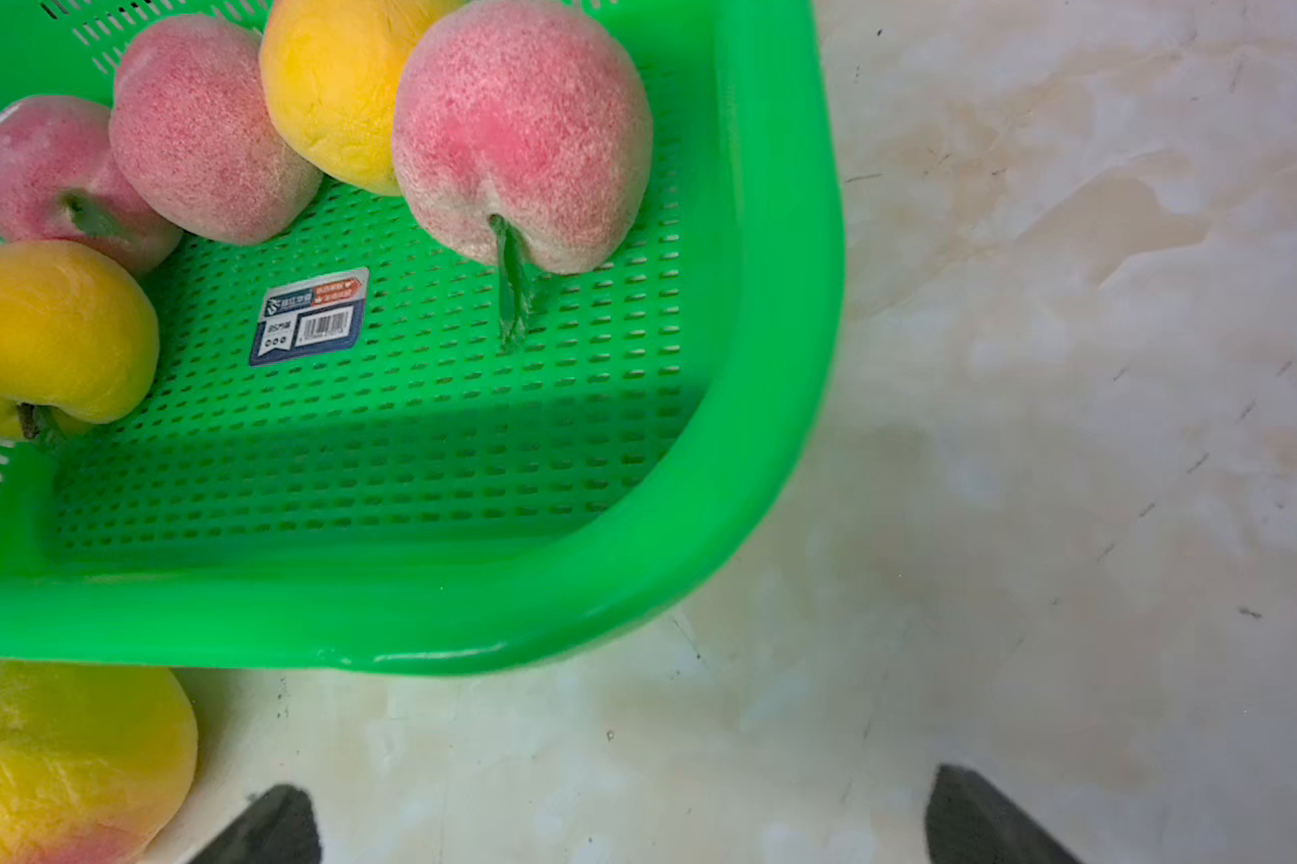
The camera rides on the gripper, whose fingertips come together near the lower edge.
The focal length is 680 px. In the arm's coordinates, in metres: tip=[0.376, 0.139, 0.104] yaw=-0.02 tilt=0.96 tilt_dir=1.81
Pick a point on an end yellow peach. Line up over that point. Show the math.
End yellow peach: pixel (31, 336)
Going straight down, the gripper lands at: (747, 809)
Error right in the picture ≈ -0.246 m
Error up in the picture ≈ 0.142 m
Picture right, in the arm's axes = (cos(yaw), sin(yaw)) = (cos(-0.02), sin(-0.02)) = (1.000, -0.020)
Picture up, in the arm's axes = (-sin(yaw), cos(yaw)) = (0.020, 1.000)
Move = error right * picture right + error up * picture up = -0.246 * (1.000, -0.020) + 0.142 * (0.020, 1.000) = (-0.243, 0.147) m
Target = tip + move = (0.376, 0.139) + (-0.243, 0.147) = (0.133, 0.286) m
Length of the move = sqrt((-0.243)^2 + 0.147^2) = 0.284 m
Lined up to begin with (within 0.02 m)? 0.284 >= 0.02, so no
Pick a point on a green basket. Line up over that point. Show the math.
Green basket: pixel (300, 615)
Going straight down, the gripper lands at: (747, 809)
Error right in the picture ≈ -0.064 m
Error up in the picture ≈ 0.030 m
Picture right, in the arm's axes = (cos(yaw), sin(yaw)) = (cos(-0.02), sin(-0.02)) = (1.000, -0.020)
Picture up, in the arm's axes = (-sin(yaw), cos(yaw)) = (0.020, 1.000)
Move = error right * picture right + error up * picture up = -0.064 * (1.000, -0.020) + 0.030 * (0.020, 1.000) = (-0.063, 0.031) m
Target = tip + move = (0.376, 0.139) + (-0.063, 0.031) = (0.313, 0.170) m
Length of the move = sqrt((-0.063)^2 + 0.031^2) = 0.070 m
Lined up to begin with (within 0.02 m)? 0.070 >= 0.02, so no
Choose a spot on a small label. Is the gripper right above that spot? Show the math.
Small label: pixel (310, 315)
Going straight down, the gripper lands at: (747, 809)
Error right in the picture ≈ -0.166 m
Error up in the picture ≈ 0.166 m
Picture right, in the arm's axes = (cos(yaw), sin(yaw)) = (cos(-0.02), sin(-0.02)) = (1.000, -0.020)
Picture up, in the arm's axes = (-sin(yaw), cos(yaw)) = (0.020, 1.000)
Move = error right * picture right + error up * picture up = -0.166 * (1.000, -0.020) + 0.166 * (0.020, 1.000) = (-0.163, 0.169) m
Target = tip + move = (0.376, 0.139) + (-0.163, 0.169) = (0.213, 0.308) m
Length of the move = sqrt((-0.163)^2 + 0.169^2) = 0.235 m
Lined up (within 0.02 m)? 0.235 >= 0.02, so no
